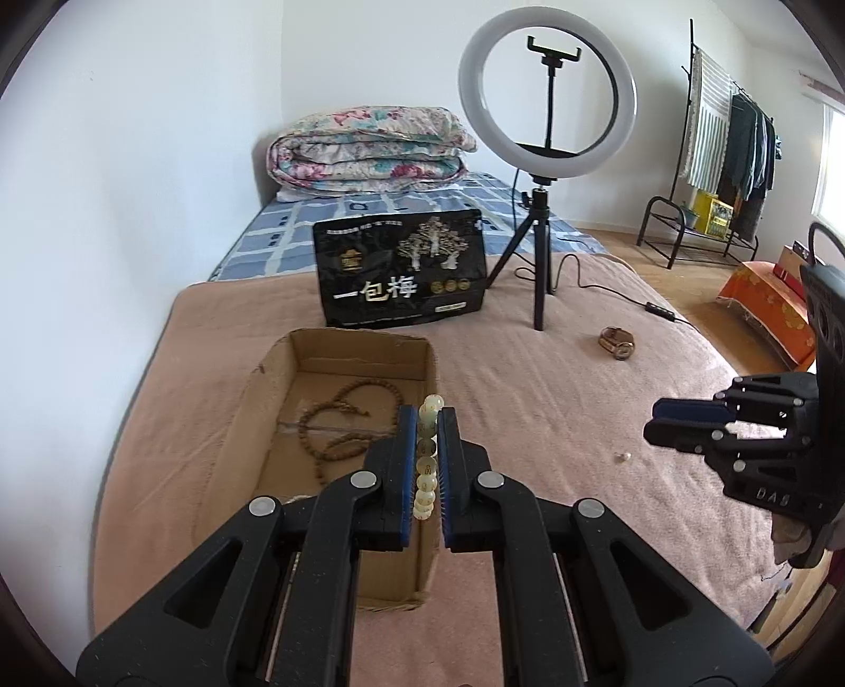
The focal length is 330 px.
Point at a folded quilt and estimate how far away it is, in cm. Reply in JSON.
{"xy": [365, 148], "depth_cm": 97.6}
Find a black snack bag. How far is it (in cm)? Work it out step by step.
Location: (401, 269)
Opposite edges: (395, 214), (407, 324)
Span in the image = √((407 − 395)² + (324 − 214)²) = 111 px
True span ≈ 15.3 cm
Depth = focal length × true span / span in the image = 330 × 15.3 / 111 = 45.5 cm
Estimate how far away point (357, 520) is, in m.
0.067
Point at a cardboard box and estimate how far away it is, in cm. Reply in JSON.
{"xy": [365, 338], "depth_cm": 34.4}
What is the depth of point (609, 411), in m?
0.339
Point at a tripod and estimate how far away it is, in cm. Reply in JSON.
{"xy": [544, 222], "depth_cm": 43.4}
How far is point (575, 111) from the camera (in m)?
1.395
